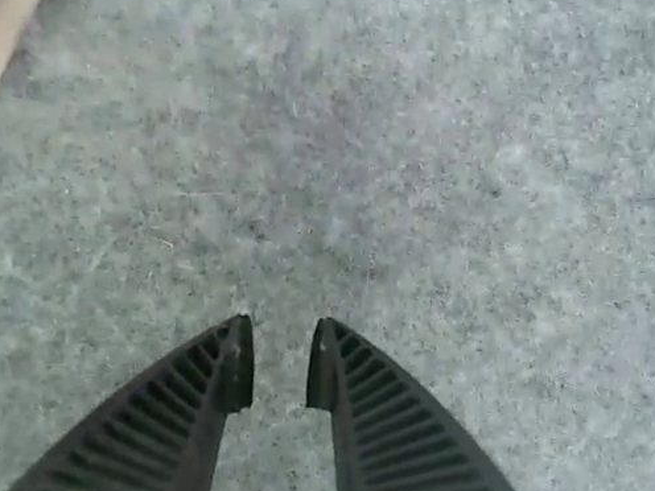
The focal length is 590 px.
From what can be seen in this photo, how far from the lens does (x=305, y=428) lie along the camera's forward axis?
0.516 ft

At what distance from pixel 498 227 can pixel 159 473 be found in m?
0.142

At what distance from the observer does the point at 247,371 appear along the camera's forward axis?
0.125m

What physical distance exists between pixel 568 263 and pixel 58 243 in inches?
6.18

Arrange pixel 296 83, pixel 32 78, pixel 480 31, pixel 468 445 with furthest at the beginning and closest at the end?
pixel 480 31 → pixel 296 83 → pixel 32 78 → pixel 468 445

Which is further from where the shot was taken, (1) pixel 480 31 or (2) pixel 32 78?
(1) pixel 480 31

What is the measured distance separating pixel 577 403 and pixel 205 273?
12.1 cm

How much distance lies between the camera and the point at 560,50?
0.226 meters

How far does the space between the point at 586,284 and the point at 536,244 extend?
0.072ft

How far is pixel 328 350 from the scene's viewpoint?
12.2 centimetres

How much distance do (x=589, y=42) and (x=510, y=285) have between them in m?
0.108

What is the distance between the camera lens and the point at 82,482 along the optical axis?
8.1cm

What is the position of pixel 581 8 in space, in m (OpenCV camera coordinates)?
(0.099, -0.093, 0.236)

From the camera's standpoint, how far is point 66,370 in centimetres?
14.1

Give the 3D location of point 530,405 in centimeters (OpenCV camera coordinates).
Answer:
(6.1, 4.8, 18.3)

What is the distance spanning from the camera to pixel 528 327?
0.190 meters

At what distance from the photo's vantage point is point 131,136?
0.528 feet

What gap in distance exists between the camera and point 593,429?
7.41 inches

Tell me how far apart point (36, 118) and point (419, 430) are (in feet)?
0.407

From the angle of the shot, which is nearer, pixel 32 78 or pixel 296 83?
pixel 32 78

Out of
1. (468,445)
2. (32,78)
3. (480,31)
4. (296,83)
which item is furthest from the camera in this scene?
(480,31)

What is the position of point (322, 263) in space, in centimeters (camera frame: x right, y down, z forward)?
(-0.1, 0.5, 17.1)
